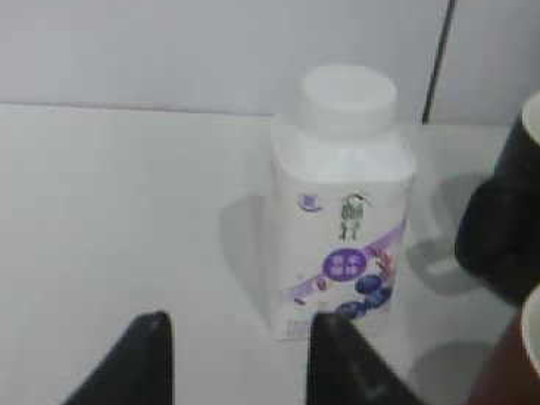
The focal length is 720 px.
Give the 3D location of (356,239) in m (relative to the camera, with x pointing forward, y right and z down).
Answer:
(0.307, 0.036, 0.015)

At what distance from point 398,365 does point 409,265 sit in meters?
0.068

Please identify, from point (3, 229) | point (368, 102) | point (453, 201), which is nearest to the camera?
point (368, 102)

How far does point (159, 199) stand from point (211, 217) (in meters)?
0.034

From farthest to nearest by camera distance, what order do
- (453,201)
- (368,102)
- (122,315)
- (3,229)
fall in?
(453,201)
(3,229)
(122,315)
(368,102)

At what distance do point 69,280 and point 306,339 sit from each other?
121mm

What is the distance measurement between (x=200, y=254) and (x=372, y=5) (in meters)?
0.193

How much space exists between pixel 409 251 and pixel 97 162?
19.2 centimetres

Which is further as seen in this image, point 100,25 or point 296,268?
point 100,25

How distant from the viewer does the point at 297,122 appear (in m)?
0.298

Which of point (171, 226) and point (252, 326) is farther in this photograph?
point (171, 226)

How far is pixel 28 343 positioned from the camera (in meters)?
0.326

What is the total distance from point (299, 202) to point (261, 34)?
199mm

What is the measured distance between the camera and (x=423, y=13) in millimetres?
456

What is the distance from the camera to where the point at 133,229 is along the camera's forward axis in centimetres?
39.3

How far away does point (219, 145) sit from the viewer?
0.464 m

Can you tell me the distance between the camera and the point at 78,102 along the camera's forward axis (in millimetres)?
486

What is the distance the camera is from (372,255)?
314 mm

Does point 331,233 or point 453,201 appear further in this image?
point 453,201

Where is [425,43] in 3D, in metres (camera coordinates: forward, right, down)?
(0.468, 0.099, -0.102)

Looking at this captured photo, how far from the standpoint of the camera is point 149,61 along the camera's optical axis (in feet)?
1.538

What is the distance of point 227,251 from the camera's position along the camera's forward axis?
0.386 meters

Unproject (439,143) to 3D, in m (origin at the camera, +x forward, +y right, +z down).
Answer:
(0.485, 0.111, -0.039)
